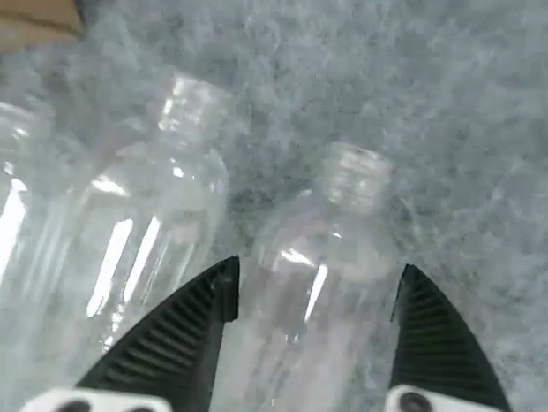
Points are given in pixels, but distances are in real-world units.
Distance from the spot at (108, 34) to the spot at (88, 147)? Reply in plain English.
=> 0.035 m or so.
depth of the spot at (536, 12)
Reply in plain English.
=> Around 0.117 m.
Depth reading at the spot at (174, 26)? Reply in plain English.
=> The depth is 0.118 m.
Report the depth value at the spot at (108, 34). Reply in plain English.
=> Around 0.118 m.
